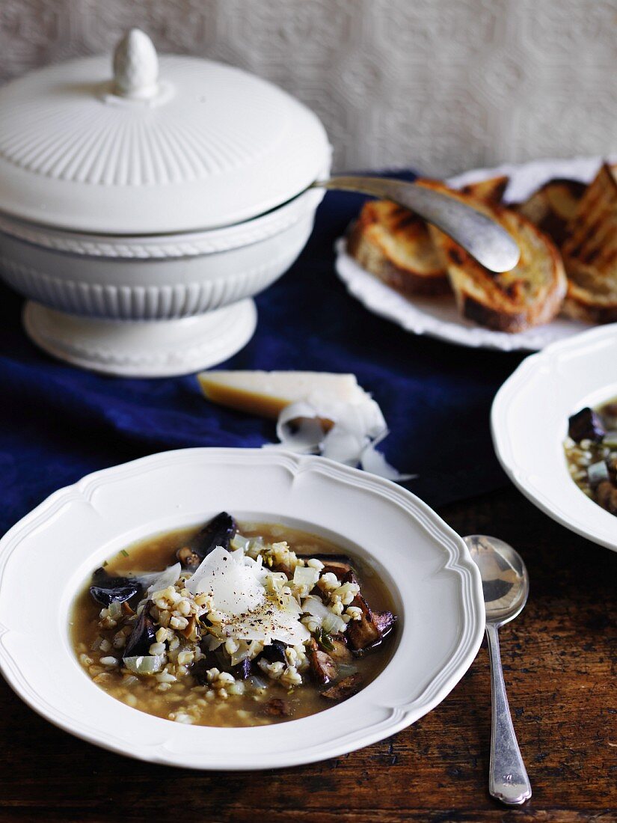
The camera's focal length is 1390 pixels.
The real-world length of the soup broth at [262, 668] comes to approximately 16 cm.
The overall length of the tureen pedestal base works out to 15 cm.
